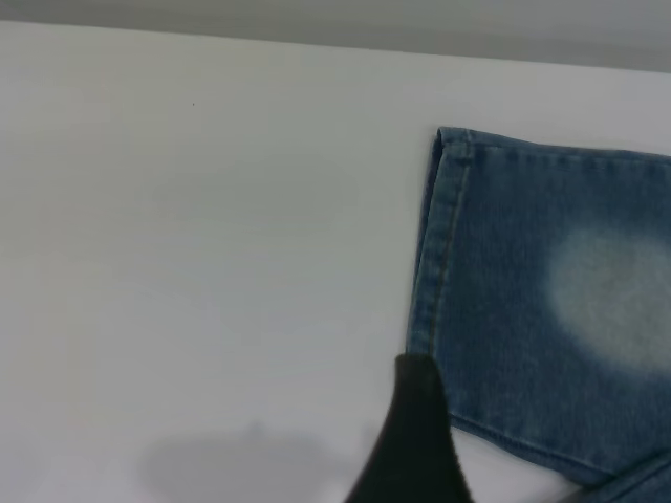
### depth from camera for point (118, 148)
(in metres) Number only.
0.41

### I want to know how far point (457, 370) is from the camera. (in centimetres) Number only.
38

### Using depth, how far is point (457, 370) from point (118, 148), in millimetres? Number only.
250

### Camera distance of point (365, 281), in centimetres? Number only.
40

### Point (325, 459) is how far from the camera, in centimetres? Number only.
35

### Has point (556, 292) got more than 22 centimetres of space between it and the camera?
yes

